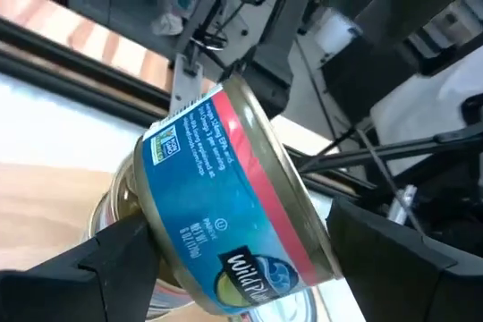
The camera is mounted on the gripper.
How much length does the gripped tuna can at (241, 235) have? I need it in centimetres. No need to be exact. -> Best guess, 7 cm.
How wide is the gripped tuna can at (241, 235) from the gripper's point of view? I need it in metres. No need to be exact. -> 0.05 m
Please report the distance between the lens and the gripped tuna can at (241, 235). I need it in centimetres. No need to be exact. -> Close to 9 cm.
